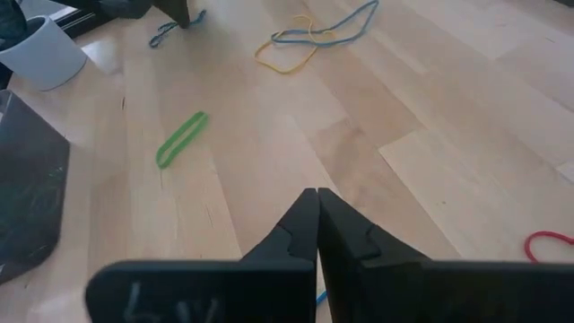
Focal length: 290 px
quick check: the spot at pixel column 436, row 193 or the spot at pixel column 513, row 69 closer to cam? -> the spot at pixel column 436, row 193
The spot at pixel column 429, row 97 is how far from the camera? -> 26.7 centimetres
what is distance of the spot at pixel column 15, row 102 to the camera -> 31.3 centimetres
